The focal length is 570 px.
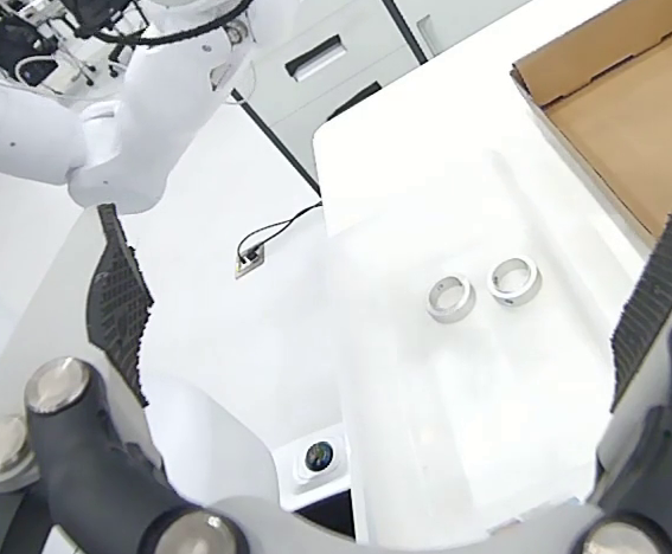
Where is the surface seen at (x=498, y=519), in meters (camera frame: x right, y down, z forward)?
(0.113, 0.174, 0.430)

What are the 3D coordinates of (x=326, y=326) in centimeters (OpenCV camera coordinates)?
(-4.1, 12.9, 160.9)

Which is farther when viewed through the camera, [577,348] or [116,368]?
[577,348]

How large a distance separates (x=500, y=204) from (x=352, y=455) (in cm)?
28.7

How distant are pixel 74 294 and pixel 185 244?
2.361 metres

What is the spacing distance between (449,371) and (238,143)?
7.618ft

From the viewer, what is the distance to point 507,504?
43.1cm

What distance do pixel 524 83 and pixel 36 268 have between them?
2826mm

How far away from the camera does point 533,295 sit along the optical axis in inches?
20.24

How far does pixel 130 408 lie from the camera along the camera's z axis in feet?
0.288

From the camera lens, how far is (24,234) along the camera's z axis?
330.4cm

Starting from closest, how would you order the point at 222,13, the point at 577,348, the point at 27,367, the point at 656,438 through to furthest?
the point at 656,438 < the point at 27,367 < the point at 222,13 < the point at 577,348

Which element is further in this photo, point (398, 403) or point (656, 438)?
point (398, 403)

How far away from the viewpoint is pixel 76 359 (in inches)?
3.46

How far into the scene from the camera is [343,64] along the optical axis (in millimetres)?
1093

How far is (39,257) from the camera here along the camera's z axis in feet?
9.771

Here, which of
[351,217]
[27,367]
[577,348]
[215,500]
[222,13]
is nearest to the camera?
[27,367]

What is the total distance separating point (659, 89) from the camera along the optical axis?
55.6cm

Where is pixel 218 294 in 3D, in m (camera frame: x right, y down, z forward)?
(-0.409, 0.051, 2.032)

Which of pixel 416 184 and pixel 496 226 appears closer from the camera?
pixel 496 226

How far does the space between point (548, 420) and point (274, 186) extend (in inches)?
74.25

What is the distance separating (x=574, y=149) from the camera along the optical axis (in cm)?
53.4

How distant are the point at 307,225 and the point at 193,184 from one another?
3.155 feet
